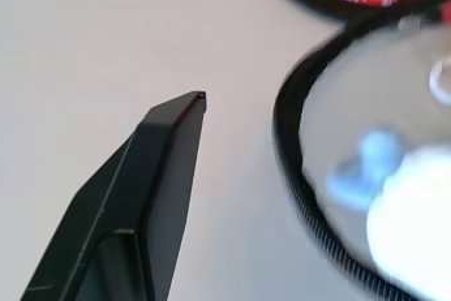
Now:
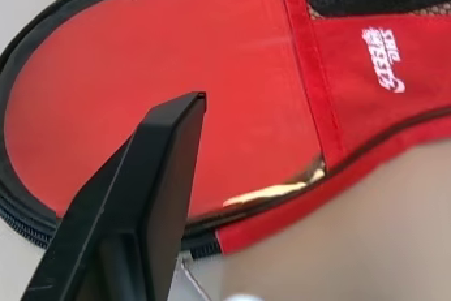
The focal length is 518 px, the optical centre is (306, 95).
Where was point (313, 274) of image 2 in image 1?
out of view
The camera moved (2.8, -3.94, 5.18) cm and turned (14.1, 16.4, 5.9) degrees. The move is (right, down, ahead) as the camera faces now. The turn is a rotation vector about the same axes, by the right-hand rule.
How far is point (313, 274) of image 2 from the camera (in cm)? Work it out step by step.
In image 1: out of view, so can't triangulate
Estimated depth ≈ 21.4 cm
